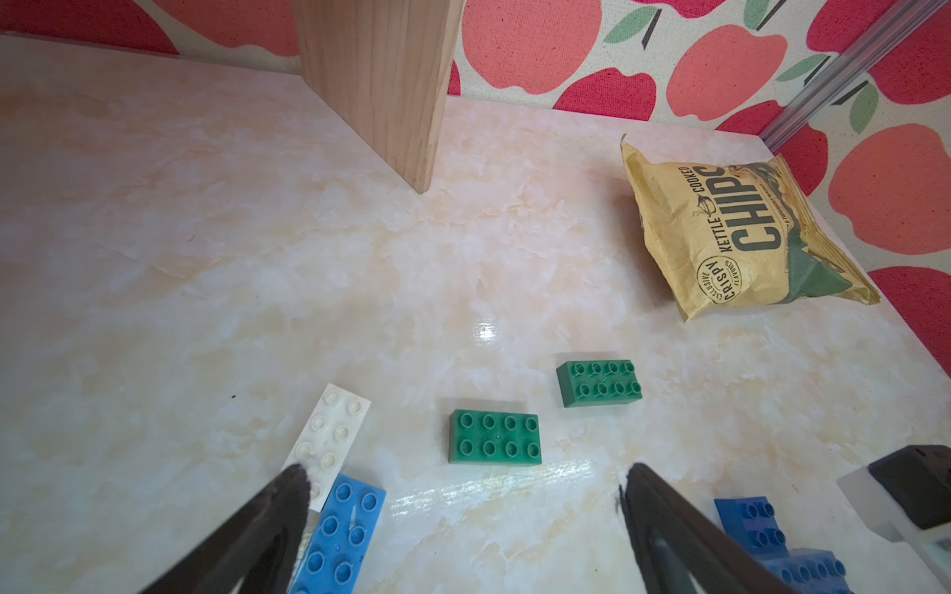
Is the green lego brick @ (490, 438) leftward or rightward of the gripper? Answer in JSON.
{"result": "right"}
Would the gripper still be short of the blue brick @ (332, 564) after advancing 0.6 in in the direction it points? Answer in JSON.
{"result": true}
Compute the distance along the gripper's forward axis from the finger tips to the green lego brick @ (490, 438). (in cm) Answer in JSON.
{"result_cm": 10.2}
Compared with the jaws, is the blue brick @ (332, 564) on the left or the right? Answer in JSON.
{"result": "left"}
